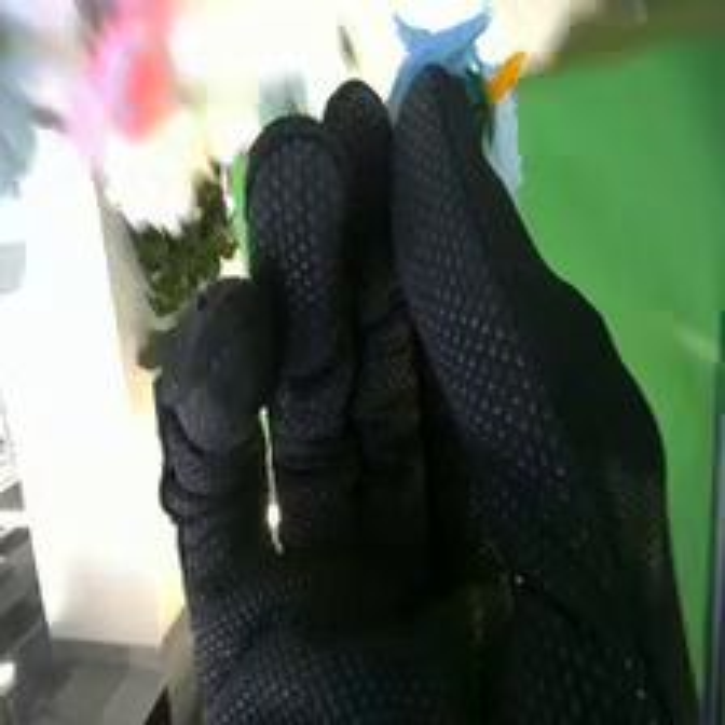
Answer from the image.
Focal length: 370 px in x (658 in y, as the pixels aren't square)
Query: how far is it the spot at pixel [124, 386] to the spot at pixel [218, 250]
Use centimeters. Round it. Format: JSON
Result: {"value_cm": 86}
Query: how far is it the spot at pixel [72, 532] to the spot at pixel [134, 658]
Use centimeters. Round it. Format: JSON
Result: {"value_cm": 72}
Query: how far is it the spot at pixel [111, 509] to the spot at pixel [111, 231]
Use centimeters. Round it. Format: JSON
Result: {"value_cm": 115}
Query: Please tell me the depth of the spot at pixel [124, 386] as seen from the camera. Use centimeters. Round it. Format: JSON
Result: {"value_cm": 256}
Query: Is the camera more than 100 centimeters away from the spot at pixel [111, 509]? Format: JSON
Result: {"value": true}
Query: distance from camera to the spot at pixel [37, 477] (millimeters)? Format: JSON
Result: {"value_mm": 2752}
